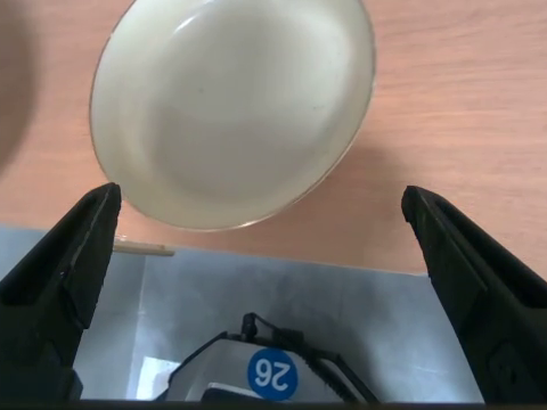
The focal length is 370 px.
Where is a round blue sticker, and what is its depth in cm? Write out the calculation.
Position in the image: (272, 369)
Opposite edges: (247, 374), (296, 374)
Apparent span = 296 − 247 = 49 px
Actual span ≈ 9.9 cm
Depth = focal length × actual span ÷ apparent span = 370 × 9.9 ÷ 49 = 74.8 cm
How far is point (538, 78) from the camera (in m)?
0.166
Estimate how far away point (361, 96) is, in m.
0.169
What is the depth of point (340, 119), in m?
0.183
